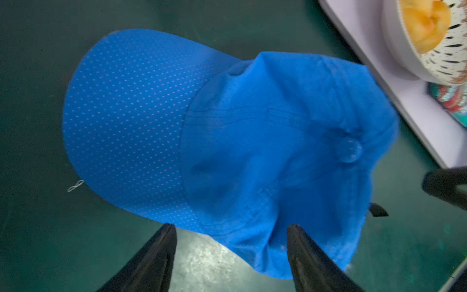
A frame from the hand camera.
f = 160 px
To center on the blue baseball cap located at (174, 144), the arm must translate left.
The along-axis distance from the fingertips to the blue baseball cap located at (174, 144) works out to 48 millimetres.
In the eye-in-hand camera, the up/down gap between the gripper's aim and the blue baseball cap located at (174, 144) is 30 millimetres up.
